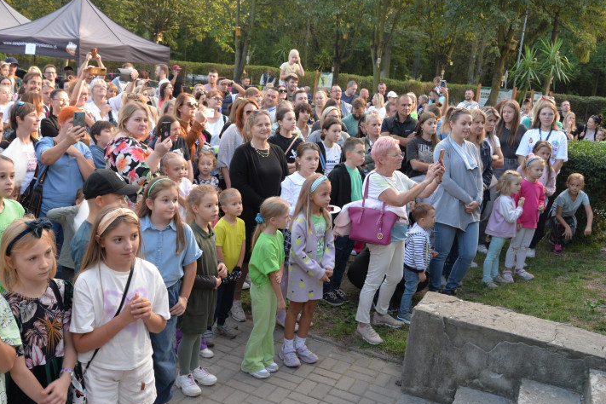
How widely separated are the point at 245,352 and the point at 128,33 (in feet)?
45.1

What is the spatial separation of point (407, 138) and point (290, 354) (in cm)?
359

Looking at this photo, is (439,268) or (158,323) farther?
(439,268)

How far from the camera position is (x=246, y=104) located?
636 cm

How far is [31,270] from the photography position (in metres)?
2.58

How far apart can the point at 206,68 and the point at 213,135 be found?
31.7 meters

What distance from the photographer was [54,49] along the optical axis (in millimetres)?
14425

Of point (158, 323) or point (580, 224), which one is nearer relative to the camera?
point (158, 323)

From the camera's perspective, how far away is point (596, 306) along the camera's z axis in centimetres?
626

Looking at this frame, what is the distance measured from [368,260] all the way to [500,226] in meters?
1.90

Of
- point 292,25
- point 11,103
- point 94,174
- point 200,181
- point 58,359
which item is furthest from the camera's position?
point 292,25

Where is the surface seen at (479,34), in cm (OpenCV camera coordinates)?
(613, -586, 2034)

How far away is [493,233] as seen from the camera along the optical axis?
6911 millimetres

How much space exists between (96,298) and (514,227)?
5389 mm

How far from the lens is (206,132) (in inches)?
274

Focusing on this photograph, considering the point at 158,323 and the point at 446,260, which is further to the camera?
the point at 446,260

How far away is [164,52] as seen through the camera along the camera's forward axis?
53.2 ft

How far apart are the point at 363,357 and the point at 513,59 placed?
29555 mm

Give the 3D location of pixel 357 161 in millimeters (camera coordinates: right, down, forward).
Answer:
(549, -414, 5885)

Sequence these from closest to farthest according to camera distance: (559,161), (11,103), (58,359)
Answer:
(58,359), (11,103), (559,161)

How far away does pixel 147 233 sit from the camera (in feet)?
12.0

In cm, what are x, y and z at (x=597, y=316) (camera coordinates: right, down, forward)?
(294, 114, 598)

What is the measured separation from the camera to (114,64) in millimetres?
35227
